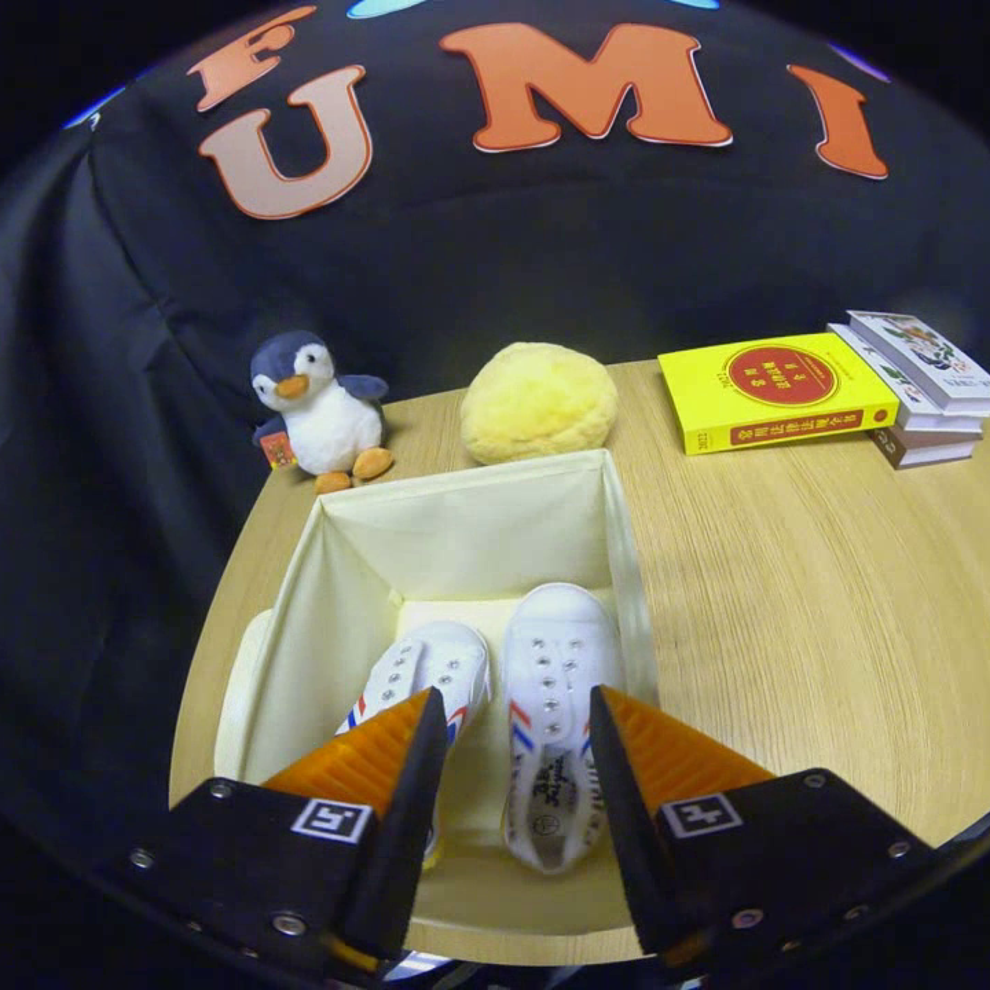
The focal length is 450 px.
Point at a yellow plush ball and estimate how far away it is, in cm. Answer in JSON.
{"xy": [538, 403], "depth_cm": 40.4}
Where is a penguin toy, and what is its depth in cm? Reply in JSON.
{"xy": [330, 421], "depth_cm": 47.9}
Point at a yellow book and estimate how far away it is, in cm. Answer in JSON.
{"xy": [777, 389], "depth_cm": 41.8}
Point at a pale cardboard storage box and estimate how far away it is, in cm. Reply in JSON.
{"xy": [422, 547], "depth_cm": 30.7}
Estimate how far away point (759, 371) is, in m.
0.447
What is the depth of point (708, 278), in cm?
54.0
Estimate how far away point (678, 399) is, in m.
0.460
